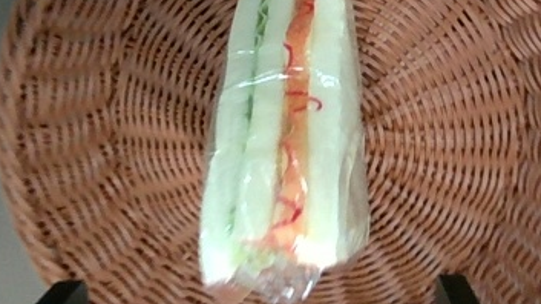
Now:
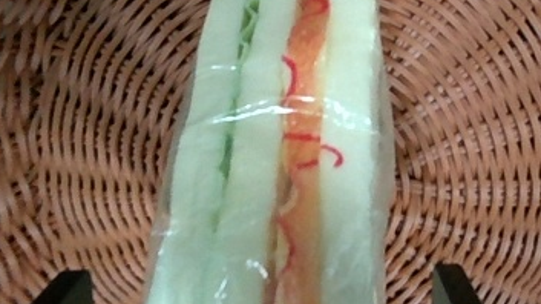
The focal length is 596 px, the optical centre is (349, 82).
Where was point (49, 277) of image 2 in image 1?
[128, 214]
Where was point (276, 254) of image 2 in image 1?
[281, 163]
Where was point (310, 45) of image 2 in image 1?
[300, 34]
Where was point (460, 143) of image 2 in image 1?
[419, 102]
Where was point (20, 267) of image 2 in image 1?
[109, 207]
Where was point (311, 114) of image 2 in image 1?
[302, 78]
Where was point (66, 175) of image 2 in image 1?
[138, 139]
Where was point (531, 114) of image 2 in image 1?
[470, 79]
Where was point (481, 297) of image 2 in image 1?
[445, 218]
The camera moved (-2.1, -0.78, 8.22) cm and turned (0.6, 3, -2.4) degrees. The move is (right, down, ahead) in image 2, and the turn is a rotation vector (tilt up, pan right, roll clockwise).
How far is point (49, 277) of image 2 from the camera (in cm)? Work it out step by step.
Same point in image 1: (128, 214)
Lens distortion: small
Corrected for the turn = (128, 214) rotated by (-0.6, -3, 2.4) degrees = (86, 213)
Disparity in y = 213 - 277 = -64 px
Pixels from centre = 213 - 82 = 131 px
Depth = (focal length * move down - pixels from centre * move ahead) / disparity = (596 * (-0.78) - 131 * 8.22) / (-64) = (-464.88 - 1076.82) / (-64) = -1541.7 / (-64) = 24.1 cm
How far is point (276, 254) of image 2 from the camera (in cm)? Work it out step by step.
Same point in image 1: (281, 163)
Lens distortion: small
Corrected for the turn = (281, 163) rotated by (-0.6, -3, 2.4) degrees = (246, 166)
Disparity in y = 166 - 254 = -88 px
Pixels from centre = 166 - 82 = 84 px
Depth = (focal length * move down - pixels from centre * move ahead) / disparity = (596 * (-0.78) - 84 * 8.22) / (-88) = (-464.88 - 690.48) / (-88) = -1155.36 / (-88) = 13.1 cm
